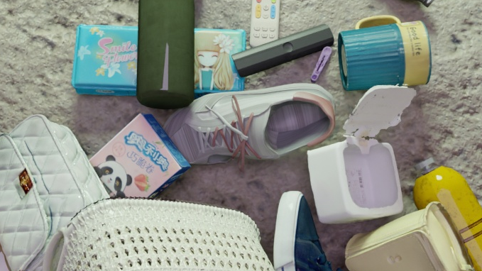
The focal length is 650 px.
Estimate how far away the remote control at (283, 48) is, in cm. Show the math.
Opposite edges: (235, 67), (332, 33)
Physical size parallel to the image plane ~ 13.7 cm
Size in pixels = sqrt((332 - 235)**2 + (67 - 33)**2) = 103 px
Distance = focal length * physical size / size in pixels = 650 * 13.7 / 103 = 86.5 cm
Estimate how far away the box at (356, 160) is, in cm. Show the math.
Opposite edges: (372, 87), (372, 219)
Physical size parallel to the image plane ~ 16.2 cm
Size in pixels = 219 - 87 = 132 px
Distance = focal length * physical size / size in pixels = 650 * 16.2 / 132 = 79.8 cm
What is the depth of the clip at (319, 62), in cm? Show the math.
Opposite edges: (329, 46), (313, 82)
Physical size parallel to the image plane ~ 5.3 cm
Size in pixels = sqrt((329 - 313)**2 + (82 - 46)**2) = 39 px
Distance = focal length * physical size / size in pixels = 650 * 5.3 / 39 = 88.3 cm
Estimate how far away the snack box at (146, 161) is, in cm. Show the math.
Opposite edges: (105, 188), (170, 139)
Physical size parallel to the image plane ~ 10.2 cm
Size in pixels = sqrt((170 - 105)**2 + (188 - 139)**2) = 81 px
Distance = focal length * physical size / size in pixels = 650 * 10.2 / 81 = 81.9 cm
